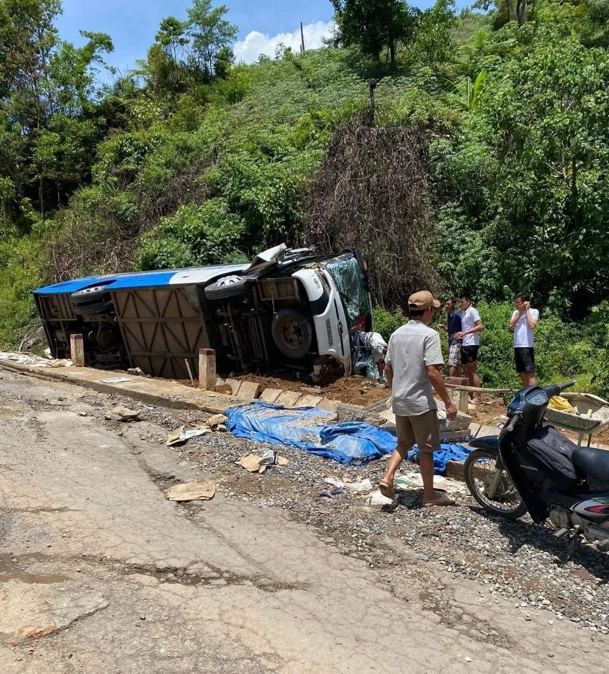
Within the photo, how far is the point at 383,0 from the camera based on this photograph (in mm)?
26859

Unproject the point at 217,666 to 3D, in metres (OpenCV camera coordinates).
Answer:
(-0.45, 1.71, 3.11)

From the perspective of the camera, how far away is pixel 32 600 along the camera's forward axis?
3771mm

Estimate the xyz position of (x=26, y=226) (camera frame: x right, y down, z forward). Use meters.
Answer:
(-13.83, -5.50, 30.02)

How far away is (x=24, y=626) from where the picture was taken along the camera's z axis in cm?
347

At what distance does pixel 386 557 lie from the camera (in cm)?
429

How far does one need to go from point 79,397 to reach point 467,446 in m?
7.07

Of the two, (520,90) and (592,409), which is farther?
(520,90)

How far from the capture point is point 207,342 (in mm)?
11070

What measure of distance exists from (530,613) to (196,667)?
77.5 inches

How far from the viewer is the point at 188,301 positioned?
432 inches

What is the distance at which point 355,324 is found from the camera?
10.4 m

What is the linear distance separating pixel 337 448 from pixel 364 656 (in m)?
3.31

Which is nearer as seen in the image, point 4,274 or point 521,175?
point 521,175

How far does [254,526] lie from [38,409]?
590cm

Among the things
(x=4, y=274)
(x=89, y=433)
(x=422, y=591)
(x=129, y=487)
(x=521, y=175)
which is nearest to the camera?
(x=422, y=591)

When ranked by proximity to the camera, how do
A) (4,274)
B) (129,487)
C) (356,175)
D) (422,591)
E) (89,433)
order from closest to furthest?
(422,591)
(129,487)
(89,433)
(356,175)
(4,274)

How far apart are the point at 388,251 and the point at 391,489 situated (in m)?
9.95

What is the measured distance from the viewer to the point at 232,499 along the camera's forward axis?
542 cm

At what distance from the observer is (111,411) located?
28.8ft

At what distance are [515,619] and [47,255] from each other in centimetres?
2249

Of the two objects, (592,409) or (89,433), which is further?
(89,433)

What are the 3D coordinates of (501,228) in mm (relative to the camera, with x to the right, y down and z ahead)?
(4490, -2473, 13727)
